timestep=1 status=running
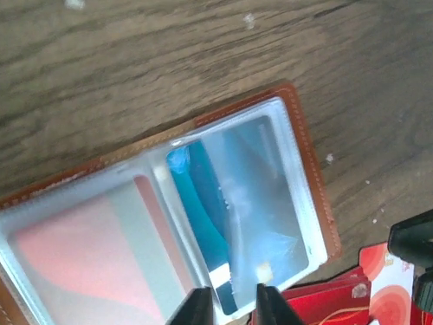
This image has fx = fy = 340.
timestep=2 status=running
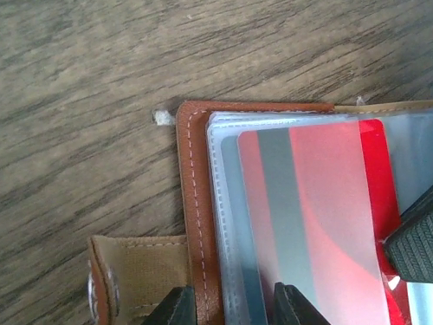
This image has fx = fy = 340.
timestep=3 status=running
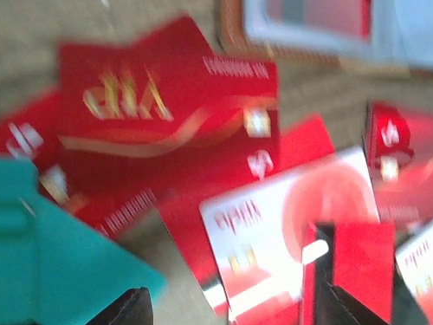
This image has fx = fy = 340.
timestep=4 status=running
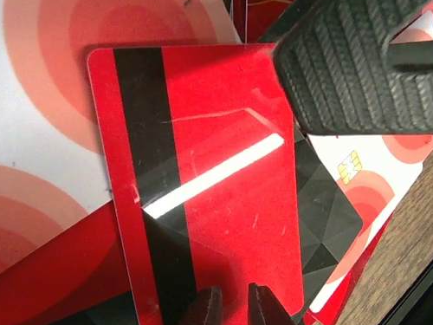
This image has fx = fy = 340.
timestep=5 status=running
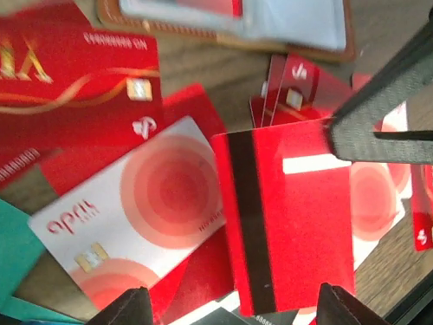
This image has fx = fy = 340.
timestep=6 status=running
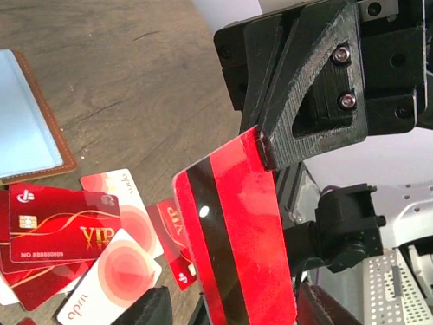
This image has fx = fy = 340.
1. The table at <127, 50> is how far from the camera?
Measured from the camera, the table at <127, 50> is 0.400 m away.
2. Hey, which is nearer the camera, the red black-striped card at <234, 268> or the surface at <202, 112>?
Comparing the red black-striped card at <234, 268> with the surface at <202, 112>, the nearer to the camera is the red black-striped card at <234, 268>.
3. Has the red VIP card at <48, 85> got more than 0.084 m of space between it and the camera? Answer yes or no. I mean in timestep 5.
yes
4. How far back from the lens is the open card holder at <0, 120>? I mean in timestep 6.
The open card holder at <0, 120> sits 0.234 m from the camera.
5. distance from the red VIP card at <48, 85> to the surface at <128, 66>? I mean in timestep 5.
The red VIP card at <48, 85> and the surface at <128, 66> sit about 0.036 m from each other.
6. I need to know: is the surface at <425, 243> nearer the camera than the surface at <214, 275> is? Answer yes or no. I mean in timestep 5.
no
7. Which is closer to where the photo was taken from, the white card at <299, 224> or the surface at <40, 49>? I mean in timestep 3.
Of the white card at <299, 224> and the surface at <40, 49>, the camera is closer to the surface at <40, 49>.
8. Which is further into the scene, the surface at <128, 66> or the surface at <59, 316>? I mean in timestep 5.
As for the surface at <128, 66> and the surface at <59, 316>, the farther away is the surface at <128, 66>.
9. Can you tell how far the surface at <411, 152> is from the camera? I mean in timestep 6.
Along the camera's viewing axis, the surface at <411, 152> is 0.649 m out.
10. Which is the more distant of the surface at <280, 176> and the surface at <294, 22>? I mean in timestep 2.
Given the surface at <280, 176> and the surface at <294, 22>, the farther one from the lens is the surface at <294, 22>.
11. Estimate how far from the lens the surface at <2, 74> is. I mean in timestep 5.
The camera is separated from the surface at <2, 74> by 0.140 m.
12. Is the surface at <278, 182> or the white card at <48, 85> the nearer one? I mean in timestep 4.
Of the two, the surface at <278, 182> and the white card at <48, 85>, the one nearest the camera is the white card at <48, 85>.
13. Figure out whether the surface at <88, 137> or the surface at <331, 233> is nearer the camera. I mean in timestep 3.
Weighing the surface at <331, 233> against the surface at <88, 137> for camera distance, the nearer is the surface at <88, 137>.
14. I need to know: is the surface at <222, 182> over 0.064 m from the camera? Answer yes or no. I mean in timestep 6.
yes
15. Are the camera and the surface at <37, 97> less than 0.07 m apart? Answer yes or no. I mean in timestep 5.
no
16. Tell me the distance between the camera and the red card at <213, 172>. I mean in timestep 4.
Looking through the camera, the red card at <213, 172> is about 0.093 m away.
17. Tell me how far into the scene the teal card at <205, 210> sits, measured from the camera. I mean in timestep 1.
From where the picture was taken, the teal card at <205, 210> is about 0.152 m away.
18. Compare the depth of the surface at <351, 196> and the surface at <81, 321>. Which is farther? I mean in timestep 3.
Between the surface at <351, 196> and the surface at <81, 321>, the greater distance from the camera belongs to the surface at <351, 196>.
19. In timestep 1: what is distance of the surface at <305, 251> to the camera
The estimated depth of the surface at <305, 251> from the camera is 0.178 m.
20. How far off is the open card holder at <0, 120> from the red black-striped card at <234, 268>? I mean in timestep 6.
The red black-striped card at <234, 268> and the open card holder at <0, 120> are 0.210 m apart.
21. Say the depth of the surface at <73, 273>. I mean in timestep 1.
The depth at the surface at <73, 273> is 0.129 m.
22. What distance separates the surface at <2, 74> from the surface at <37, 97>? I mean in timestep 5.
In the real scene, the surface at <2, 74> and the surface at <37, 97> are separated by 0.014 m, point to point.
